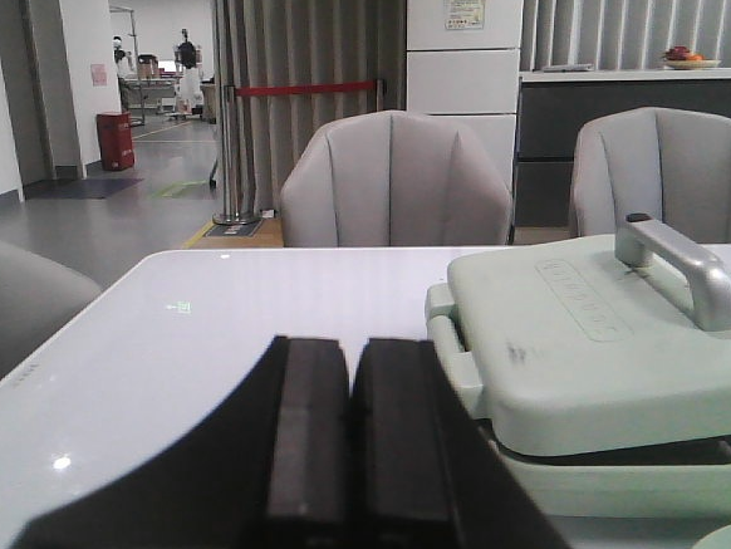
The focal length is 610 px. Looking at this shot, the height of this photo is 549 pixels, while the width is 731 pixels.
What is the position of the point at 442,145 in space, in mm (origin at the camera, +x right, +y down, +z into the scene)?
(170, -284, 1342)

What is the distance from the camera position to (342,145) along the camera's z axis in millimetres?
1328

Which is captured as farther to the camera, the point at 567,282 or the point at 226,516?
the point at 567,282

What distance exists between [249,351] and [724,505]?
16.44 inches

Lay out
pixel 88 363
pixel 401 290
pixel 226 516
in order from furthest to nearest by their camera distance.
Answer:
pixel 401 290
pixel 88 363
pixel 226 516

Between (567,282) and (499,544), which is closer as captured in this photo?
(499,544)

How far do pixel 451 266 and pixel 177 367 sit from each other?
277 millimetres

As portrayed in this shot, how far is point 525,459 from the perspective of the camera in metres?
0.351

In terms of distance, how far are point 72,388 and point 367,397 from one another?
53.8 cm

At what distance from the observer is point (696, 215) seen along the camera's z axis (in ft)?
4.457

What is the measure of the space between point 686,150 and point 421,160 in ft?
1.901

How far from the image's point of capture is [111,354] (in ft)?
2.030

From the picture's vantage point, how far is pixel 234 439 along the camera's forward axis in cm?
8.0

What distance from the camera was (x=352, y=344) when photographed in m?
0.631

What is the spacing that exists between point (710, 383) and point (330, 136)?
1080mm

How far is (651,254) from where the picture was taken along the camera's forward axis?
1.499 ft

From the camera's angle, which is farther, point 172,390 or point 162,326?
point 162,326

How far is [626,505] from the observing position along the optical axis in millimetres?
353

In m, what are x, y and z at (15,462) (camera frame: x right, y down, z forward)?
(-0.255, 0.137, 0.455)

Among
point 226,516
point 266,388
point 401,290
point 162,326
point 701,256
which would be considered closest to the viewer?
point 226,516

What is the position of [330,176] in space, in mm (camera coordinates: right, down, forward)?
(-75, -214, 1331)

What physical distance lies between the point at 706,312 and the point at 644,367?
0.188 ft

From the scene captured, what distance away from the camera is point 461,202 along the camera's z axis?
1.328 meters
